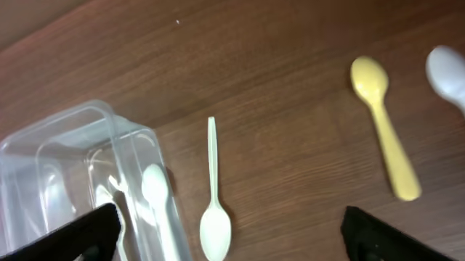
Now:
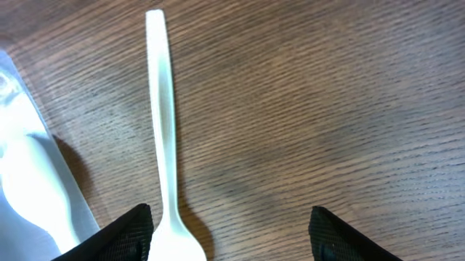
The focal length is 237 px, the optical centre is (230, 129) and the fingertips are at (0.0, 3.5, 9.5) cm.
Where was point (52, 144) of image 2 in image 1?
[164, 168]
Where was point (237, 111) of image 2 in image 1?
[242, 155]
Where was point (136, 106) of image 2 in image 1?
[200, 152]
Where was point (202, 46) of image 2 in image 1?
[228, 130]
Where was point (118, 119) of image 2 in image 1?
[192, 158]
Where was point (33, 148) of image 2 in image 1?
[157, 169]
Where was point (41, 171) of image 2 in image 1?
[160, 179]
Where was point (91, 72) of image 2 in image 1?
[183, 139]
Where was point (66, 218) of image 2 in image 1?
[164, 202]
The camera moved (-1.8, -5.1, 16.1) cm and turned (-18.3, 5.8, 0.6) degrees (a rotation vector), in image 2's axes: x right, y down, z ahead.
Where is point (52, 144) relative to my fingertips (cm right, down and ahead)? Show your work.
In image 1: (164, 168)
Lens distortion: small
Without the rotation = (164, 168) rotated by (18.3, -5.8, -0.6) degrees = (137, 92)
Shift in x = 137 - 52 = 85 px
Pixels from centre = 137 - 230 = -93 px
Depth = (focal length * move right - pixels from centre * move ahead) / shift = (237 * (-1.8) - (-93) * 16.1) / 85 = (-426.6 - (-1497.3)) / 85 = 1070.7 / 85 = 12.6 cm
Right of the camera = (x - centre x) * depth / focal length = (52 - 230) * 12.6 / 237 = -9.5 cm
Down from the camera = (y - centre y) * depth / focal length = (144 - 129) * 12.6 / 237 = 0.8 cm
Offset = (right, down, depth) - fingertips = (-9.5, 0.8, 12.6) - (0.0, 3.5, 9.5) = (-9.5, -2.7, 3.1) cm
Between the fingers? no
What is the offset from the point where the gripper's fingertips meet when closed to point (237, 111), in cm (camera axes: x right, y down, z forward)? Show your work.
In image 1: (242, 155)
Lens distortion: small
Without the rotation = (242, 155) rotated by (18.3, -5.8, -0.6) degrees = (218, 78)
Shift in y = 78 - 111 = -33 px
Pixels from centre = 78 - 129 = -51 px
Depth = (focal length * move down - pixels from centre * move ahead) / shift = (237 * (-5.1) - (-51) * 16.1) / (-33) = (-1208.7 - (-821.1)) / (-33) = -387.6 / (-33) = 11.7 cm
Right of the camera = (x - centre x) * depth / focal length = (237 - 230) * 11.7 / 237 = 0.3 cm
Down from the camera = (y - centre y) * depth / focal length = (111 - 129) * 11.7 / 237 = -0.9 cm
Offset = (right, down, depth) - fingertips = (0.3, -0.9, 11.7) - (0.0, 3.5, 9.5) = (0.3, -4.4, 2.2) cm
Between the fingers? no
